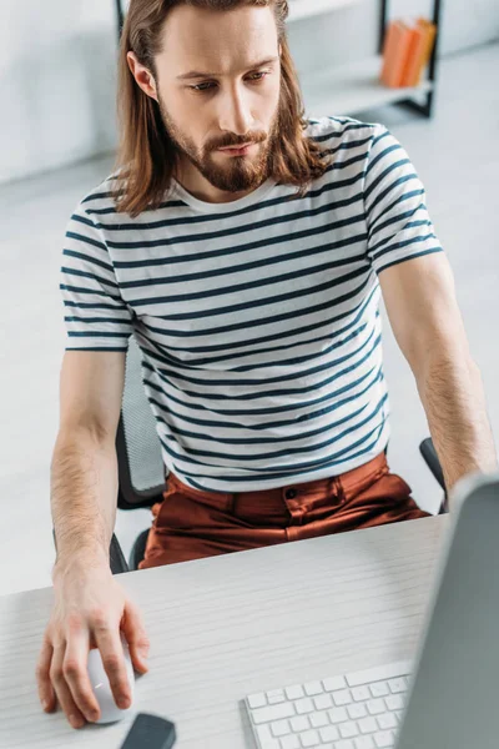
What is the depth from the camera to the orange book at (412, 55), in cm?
454.7
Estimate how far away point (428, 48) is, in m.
4.566
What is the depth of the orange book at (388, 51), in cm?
465.8
